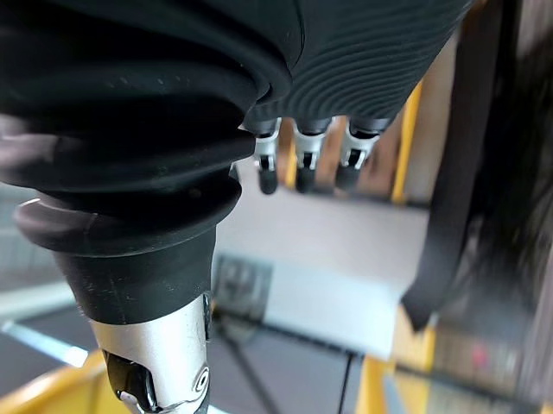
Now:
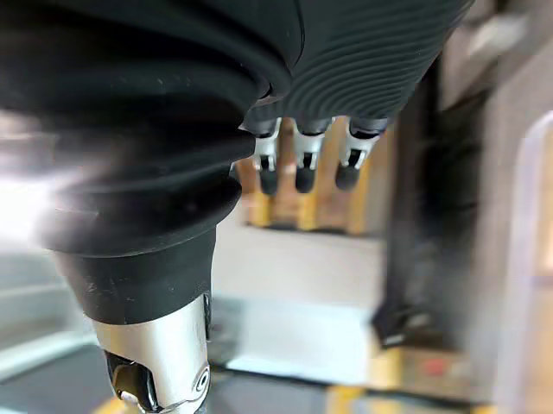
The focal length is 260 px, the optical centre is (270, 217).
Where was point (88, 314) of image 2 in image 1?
on the gripper
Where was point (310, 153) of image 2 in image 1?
on the gripper
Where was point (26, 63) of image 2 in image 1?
on the gripper
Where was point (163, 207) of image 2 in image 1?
on the gripper
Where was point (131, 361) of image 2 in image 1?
on the gripper
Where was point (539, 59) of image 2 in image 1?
out of view
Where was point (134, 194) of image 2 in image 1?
on the gripper
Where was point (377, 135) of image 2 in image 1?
on the gripper
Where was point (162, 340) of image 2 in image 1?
on the gripper
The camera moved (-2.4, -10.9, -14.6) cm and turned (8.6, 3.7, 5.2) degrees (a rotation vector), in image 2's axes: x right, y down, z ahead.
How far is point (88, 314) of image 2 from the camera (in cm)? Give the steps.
In image 1: it moves with the camera, so can't triangulate
Depth by eye ≈ 8.0 cm
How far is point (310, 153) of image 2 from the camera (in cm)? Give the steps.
In image 1: it moves with the camera, so can't triangulate
Depth by eye ≈ 15.8 cm
